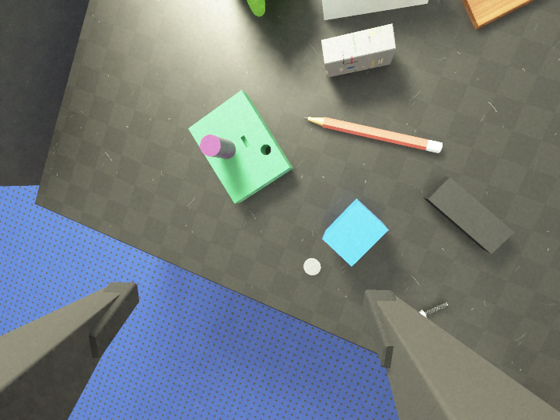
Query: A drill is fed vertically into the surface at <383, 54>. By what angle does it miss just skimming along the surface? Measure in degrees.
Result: 1°
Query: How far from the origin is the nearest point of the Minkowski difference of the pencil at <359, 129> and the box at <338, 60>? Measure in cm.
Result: 4 centimeters
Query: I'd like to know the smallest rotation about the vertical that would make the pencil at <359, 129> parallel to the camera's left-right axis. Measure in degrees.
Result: 14°
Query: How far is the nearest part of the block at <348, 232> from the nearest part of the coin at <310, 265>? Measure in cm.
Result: 3 centimeters
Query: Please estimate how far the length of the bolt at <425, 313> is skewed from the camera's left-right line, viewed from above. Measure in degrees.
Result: 29°
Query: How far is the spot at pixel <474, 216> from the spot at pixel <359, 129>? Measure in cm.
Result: 14 centimeters
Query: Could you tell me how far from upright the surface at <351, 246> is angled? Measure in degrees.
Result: 90°
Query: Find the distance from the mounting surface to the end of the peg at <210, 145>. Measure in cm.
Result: 5 centimeters
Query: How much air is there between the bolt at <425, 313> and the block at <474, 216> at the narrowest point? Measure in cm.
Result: 7 centimeters
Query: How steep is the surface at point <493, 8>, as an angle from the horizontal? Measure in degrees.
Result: 0°
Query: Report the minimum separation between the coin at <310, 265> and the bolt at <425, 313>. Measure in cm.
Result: 11 centimeters
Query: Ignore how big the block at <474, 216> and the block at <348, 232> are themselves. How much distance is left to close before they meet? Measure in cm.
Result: 5 centimeters
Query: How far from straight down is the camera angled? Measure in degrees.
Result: 11°
